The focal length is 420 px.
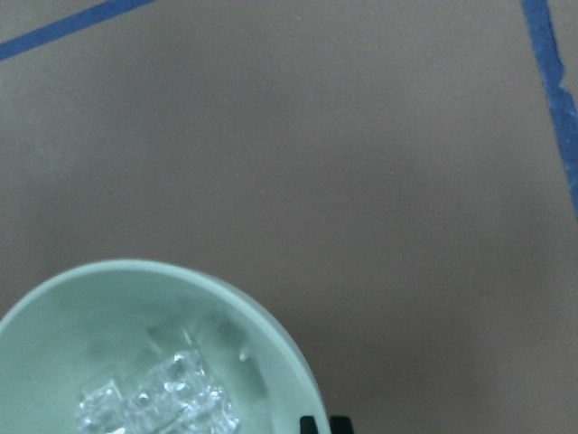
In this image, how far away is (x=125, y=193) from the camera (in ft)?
0.724

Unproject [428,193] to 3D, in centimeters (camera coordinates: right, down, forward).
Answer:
(6.1, -1.0, 18.5)

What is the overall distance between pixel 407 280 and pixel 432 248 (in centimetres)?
1.8

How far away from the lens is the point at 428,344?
183 mm

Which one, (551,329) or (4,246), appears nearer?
(551,329)

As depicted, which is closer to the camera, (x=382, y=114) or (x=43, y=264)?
(x=382, y=114)

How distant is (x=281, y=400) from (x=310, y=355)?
2.4 cm

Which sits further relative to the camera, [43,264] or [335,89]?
[43,264]

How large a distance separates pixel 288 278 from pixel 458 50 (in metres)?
0.127

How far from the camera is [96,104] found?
226 millimetres

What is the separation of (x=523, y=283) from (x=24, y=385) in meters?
0.219

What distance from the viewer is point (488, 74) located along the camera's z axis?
180 millimetres

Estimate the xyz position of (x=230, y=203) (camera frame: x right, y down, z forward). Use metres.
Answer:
(-0.029, -0.006, 0.207)

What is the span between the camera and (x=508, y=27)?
178 millimetres

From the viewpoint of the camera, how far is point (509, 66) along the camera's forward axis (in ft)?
0.583

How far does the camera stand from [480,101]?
180 mm

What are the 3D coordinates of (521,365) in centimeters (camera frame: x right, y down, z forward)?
(9.7, 6.3, 17.4)

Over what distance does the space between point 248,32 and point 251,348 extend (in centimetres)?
15.2

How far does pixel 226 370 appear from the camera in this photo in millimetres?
193

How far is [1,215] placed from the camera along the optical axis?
0.240 m

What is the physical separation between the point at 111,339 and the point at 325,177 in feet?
0.402
